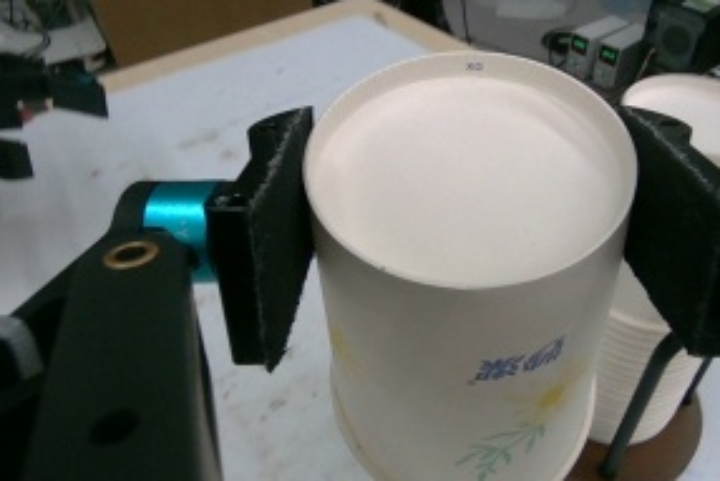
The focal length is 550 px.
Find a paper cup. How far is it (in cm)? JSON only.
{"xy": [469, 154], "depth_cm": 9.6}
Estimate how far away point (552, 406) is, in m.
0.101
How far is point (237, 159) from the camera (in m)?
0.476
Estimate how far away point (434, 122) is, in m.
0.102
